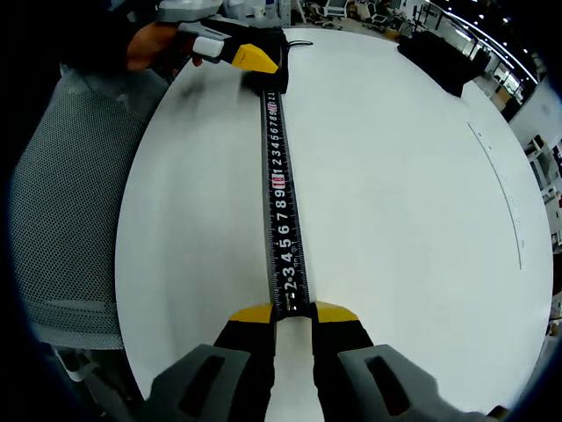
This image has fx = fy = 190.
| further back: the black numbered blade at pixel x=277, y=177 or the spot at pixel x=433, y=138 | The spot at pixel x=433, y=138 |
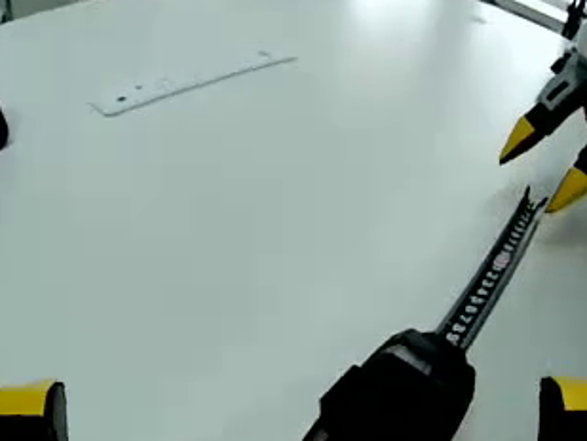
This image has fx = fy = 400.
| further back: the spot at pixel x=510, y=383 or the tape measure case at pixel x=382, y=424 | The spot at pixel x=510, y=383 |
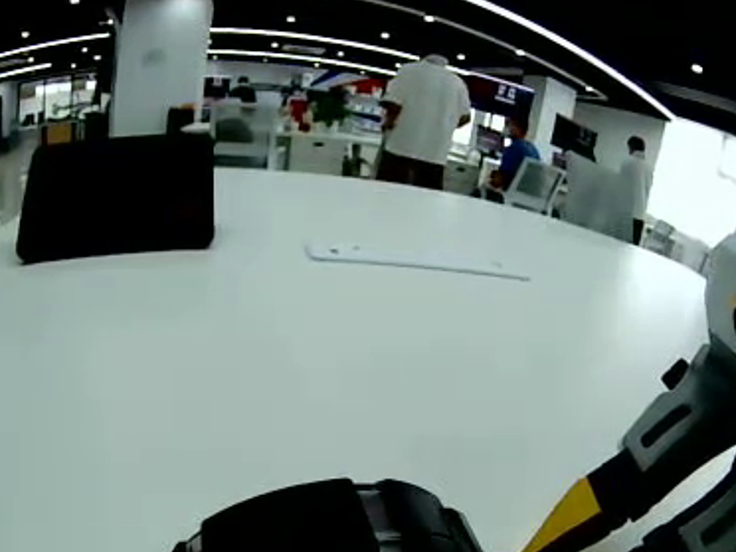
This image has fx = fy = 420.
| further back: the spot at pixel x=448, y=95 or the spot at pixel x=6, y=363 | The spot at pixel x=448, y=95 |
